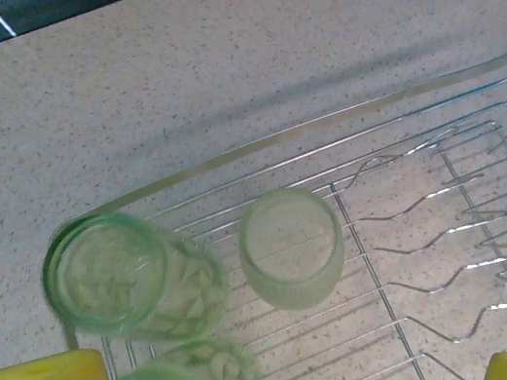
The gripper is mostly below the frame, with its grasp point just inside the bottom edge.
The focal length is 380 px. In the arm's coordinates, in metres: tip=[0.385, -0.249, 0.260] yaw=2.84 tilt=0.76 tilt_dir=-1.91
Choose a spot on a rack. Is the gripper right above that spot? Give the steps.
Rack: at (457, 179)
Where the gripper would land: (285, 353)
Error right in the image ≈ 0.166 m
Error up in the image ≈ 0.163 m
Image right, in the arm's axes = (cos(yaw), sin(yaw)) = (cos(2.84), sin(2.84)) = (-0.955, 0.297)
Image up, in the arm's axes = (-sin(yaw), cos(yaw)) = (-0.297, -0.955)
Move = error right × image right + error up × image up = 0.166 × (-0.955, 0.297) + 0.163 × (-0.297, -0.955) = (-0.207, -0.106) m
Goal = tip + move = (0.385, -0.249) + (-0.207, -0.106) = (0.178, -0.355) m
Distance to move = √((-0.207)² + (-0.106)²) = 0.233 m
Lined up (within 0.02 m)? 0.233 ≥ 0.02, so no
